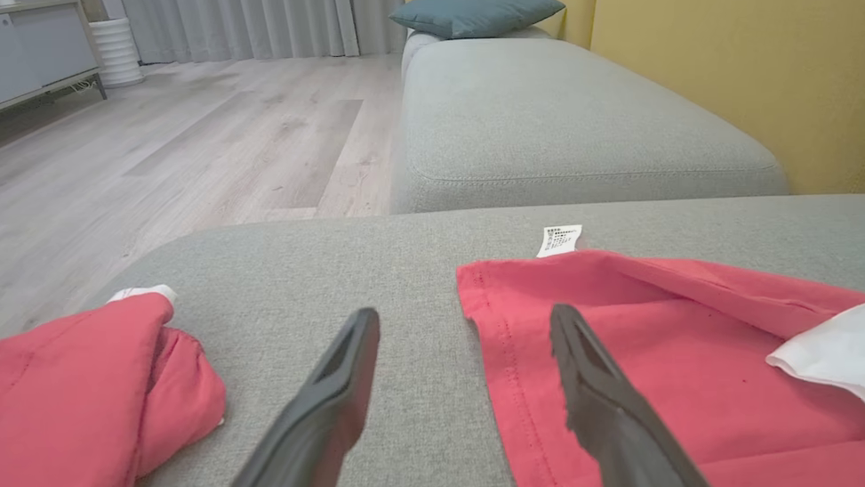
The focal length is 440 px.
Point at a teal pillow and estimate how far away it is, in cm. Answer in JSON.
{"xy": [476, 8], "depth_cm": 146.9}
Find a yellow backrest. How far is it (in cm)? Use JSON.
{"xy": [827, 49], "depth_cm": 57.0}
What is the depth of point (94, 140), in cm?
176.9
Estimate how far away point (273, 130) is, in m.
1.811
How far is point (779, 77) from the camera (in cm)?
65.3
